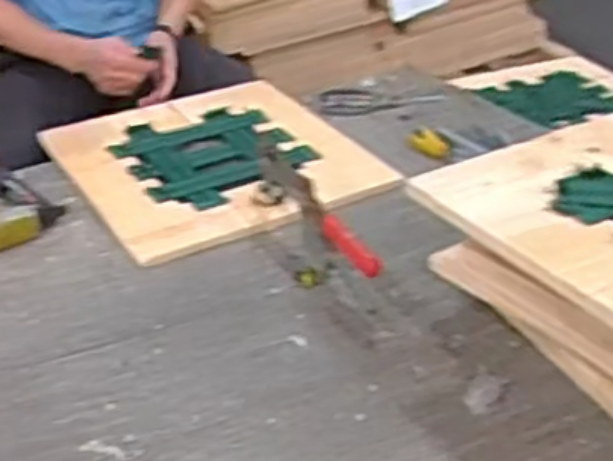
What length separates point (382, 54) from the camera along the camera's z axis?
2.54 m

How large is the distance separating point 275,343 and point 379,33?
5.354 ft

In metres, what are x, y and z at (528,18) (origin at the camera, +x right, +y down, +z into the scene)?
(0.577, -0.553, 2.589)

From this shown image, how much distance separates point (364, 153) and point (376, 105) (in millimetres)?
204

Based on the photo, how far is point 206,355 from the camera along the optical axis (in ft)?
3.12

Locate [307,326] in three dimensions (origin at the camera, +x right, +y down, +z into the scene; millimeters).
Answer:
(-1, 109, 1012)

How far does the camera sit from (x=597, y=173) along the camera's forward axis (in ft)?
2.94

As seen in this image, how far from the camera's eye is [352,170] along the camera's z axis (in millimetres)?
1301

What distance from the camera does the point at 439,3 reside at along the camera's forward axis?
2449mm

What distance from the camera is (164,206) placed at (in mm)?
1216

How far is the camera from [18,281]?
108.6 cm

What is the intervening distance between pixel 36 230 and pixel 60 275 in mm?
108

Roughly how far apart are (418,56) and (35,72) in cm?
124.3

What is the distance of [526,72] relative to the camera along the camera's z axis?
85.92 inches

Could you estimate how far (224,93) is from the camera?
1525 millimetres

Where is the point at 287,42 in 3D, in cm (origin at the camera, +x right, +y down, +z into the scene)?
(-5.7, -47.7, 240.9)

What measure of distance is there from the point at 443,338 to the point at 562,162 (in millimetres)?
215

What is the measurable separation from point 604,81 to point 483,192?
138.0cm
